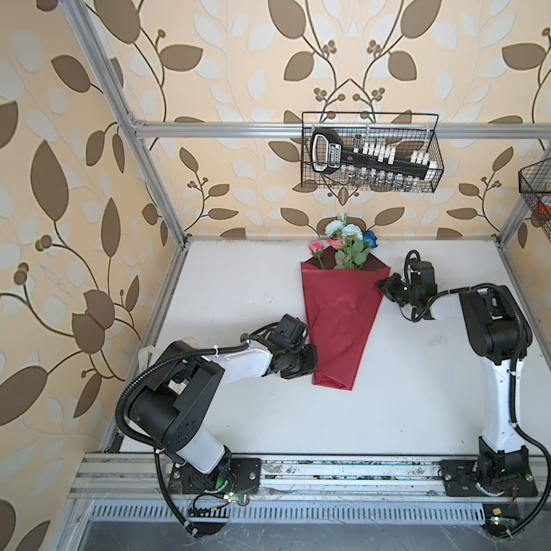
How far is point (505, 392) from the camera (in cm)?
62.4
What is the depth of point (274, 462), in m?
0.785
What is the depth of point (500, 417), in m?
0.633
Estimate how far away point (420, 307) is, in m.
0.862
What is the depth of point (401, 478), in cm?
76.0
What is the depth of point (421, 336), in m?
0.977
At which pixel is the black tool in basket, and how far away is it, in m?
(328, 154), 0.877 m
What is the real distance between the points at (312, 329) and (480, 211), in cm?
72.1
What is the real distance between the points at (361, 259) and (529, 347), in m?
0.590
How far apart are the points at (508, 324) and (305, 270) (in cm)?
64.6
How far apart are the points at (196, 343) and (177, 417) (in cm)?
54.5
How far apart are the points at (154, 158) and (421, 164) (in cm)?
78.3
